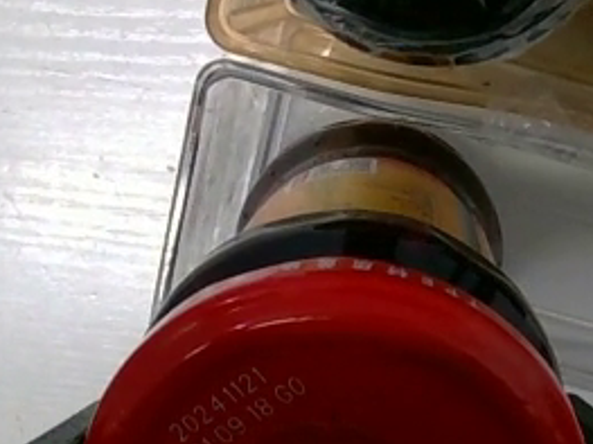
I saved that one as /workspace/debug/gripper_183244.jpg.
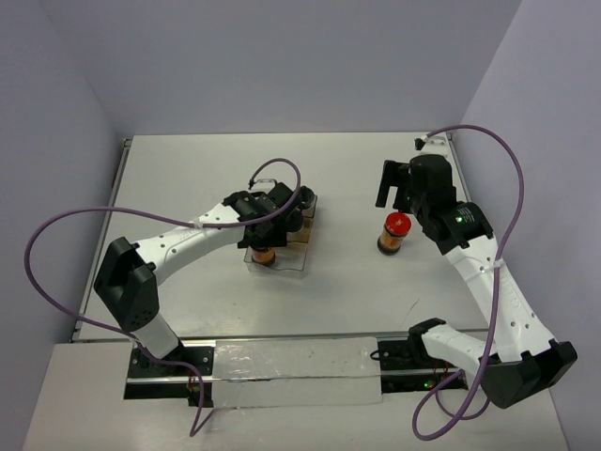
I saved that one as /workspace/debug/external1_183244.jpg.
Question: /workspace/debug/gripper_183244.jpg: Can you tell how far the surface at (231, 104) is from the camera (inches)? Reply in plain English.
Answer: The surface at (231, 104) appears at a camera distance of 9.6 in.

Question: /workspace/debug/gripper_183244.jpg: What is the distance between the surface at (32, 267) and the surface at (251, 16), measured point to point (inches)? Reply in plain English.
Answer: The Euclidean distance from the surface at (32, 267) to the surface at (251, 16) measures 5.0 in.

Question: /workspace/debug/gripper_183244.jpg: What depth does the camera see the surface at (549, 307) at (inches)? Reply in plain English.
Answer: The camera sees the surface at (549, 307) at a depth of 9.6 in.

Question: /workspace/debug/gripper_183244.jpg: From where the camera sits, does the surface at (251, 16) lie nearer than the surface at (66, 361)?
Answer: Yes.

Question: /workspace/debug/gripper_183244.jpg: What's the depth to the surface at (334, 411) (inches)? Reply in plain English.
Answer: Looking through the camera, the surface at (334, 411) is about 3.9 in away.

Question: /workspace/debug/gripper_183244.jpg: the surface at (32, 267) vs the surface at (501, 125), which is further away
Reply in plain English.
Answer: Ranking the surface at (32, 267) and the surface at (501, 125) by depth, the farther comes out as the surface at (32, 267).

